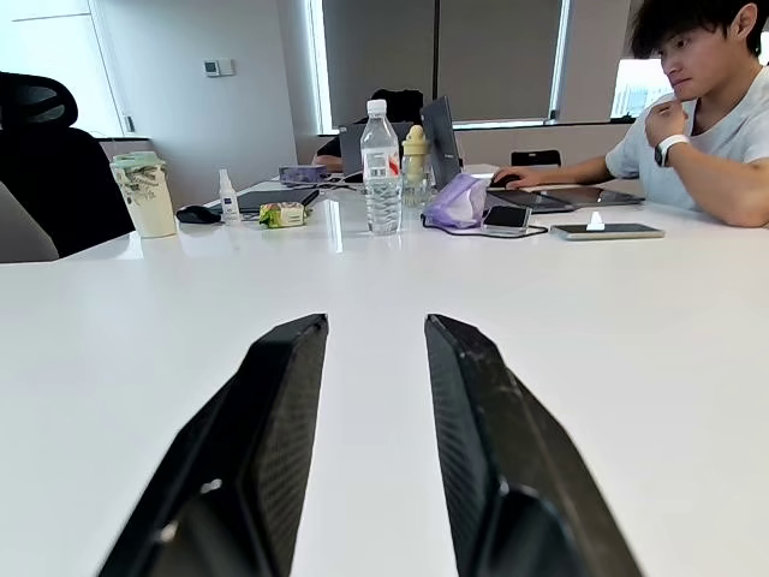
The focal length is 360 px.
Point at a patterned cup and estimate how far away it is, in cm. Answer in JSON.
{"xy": [145, 191], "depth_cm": 66.4}
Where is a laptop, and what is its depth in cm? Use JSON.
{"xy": [439, 134], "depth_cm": 86.6}
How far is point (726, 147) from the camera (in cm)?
73.8
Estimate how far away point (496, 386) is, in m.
0.064
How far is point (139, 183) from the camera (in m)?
0.653
